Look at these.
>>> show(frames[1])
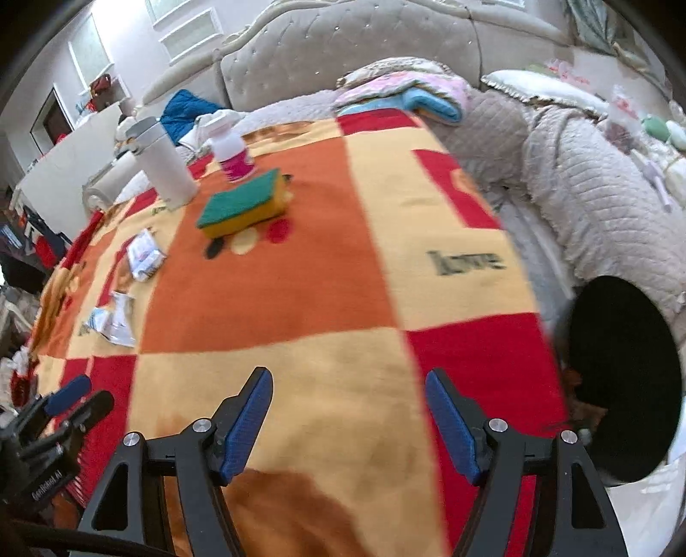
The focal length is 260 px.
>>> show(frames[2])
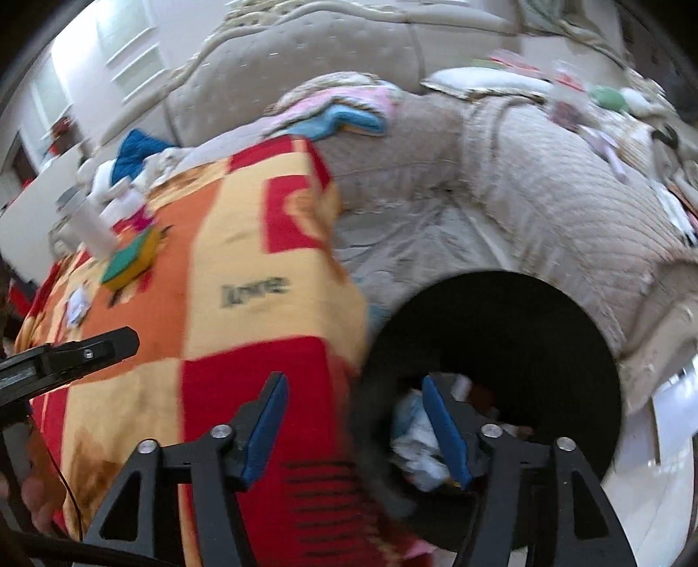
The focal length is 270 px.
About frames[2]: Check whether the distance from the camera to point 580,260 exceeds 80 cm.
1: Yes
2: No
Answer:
2
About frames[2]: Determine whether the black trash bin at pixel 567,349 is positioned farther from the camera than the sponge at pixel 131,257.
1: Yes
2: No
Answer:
2
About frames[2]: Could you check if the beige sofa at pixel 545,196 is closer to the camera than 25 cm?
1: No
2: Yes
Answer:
1
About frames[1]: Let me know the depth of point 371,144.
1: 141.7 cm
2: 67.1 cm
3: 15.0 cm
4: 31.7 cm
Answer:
4
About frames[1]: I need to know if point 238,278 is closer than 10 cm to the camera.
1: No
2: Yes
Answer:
1
